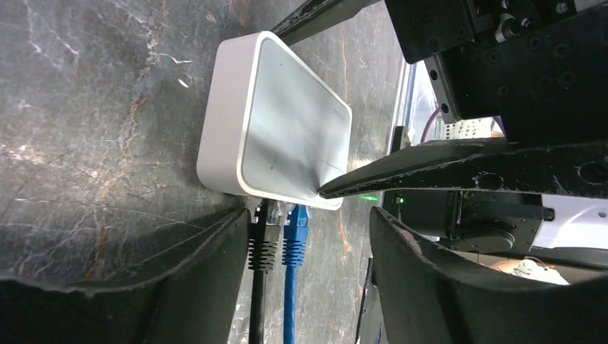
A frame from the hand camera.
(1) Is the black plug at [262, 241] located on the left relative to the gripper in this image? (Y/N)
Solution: Y
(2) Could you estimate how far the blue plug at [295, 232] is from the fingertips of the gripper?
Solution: 13 mm
